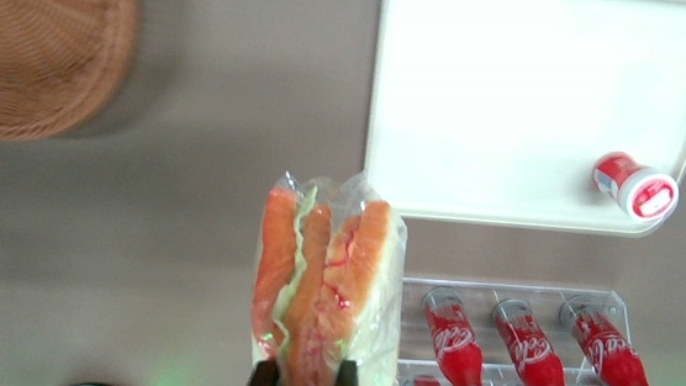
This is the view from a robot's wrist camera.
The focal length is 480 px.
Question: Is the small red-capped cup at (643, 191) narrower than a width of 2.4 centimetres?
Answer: no

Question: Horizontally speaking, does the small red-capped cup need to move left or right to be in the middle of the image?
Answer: left

